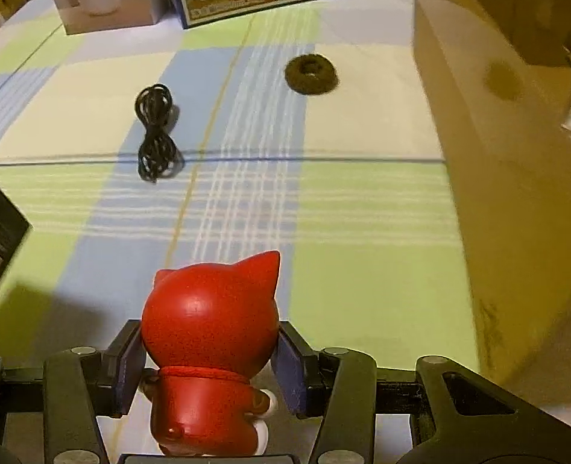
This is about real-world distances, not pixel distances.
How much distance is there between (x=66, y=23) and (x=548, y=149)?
0.560m

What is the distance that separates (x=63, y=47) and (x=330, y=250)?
1.436ft

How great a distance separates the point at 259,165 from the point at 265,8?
270 mm

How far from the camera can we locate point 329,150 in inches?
12.58

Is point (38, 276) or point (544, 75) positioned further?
point (544, 75)

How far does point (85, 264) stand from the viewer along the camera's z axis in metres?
0.265

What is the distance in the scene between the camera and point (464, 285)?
0.241 metres

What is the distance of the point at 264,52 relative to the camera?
416mm

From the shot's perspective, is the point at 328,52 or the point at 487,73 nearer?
the point at 487,73

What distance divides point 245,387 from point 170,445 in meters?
0.026

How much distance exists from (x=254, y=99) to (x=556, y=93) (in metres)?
0.283

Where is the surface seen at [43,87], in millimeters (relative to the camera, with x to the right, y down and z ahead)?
(-256, -158, 418)

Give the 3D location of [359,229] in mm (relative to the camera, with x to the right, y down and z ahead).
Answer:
(45, -1, 272)

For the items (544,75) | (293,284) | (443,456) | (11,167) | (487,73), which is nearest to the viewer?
(443,456)

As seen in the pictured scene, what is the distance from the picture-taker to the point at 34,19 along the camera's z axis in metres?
0.563

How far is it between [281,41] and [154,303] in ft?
1.218

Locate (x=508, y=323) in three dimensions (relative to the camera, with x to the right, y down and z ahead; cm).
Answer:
(9.5, 3.8, 17.2)

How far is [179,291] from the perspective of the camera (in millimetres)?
122

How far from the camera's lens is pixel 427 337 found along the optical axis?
22.2 cm

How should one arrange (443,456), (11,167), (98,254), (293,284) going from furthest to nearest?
1. (11,167)
2. (98,254)
3. (293,284)
4. (443,456)

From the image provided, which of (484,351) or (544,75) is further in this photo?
(544,75)

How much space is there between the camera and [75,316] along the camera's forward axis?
0.240 metres

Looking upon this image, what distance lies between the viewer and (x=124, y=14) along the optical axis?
47.4 cm
